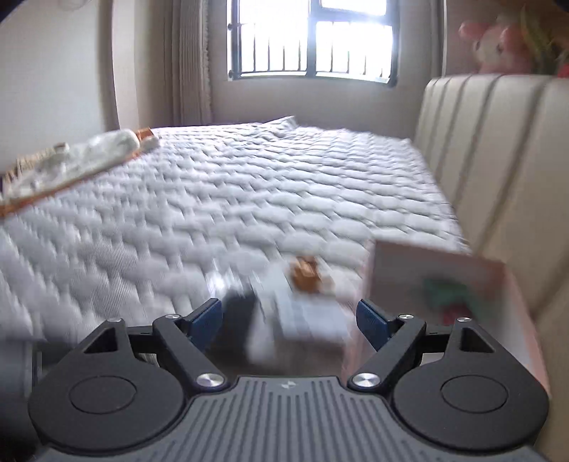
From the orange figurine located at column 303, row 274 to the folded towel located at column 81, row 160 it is 1019 millimetres.
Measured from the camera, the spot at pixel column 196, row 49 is 1760 millimetres away.
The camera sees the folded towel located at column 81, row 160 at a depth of 783 millimetres.
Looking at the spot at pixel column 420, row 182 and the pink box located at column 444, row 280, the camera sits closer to the pink box located at column 444, row 280.
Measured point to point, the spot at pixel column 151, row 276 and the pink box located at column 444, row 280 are 412 millimetres apart.
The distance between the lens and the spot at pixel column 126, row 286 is 331 millimetres.
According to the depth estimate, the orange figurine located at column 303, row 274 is 329 millimetres from the camera.
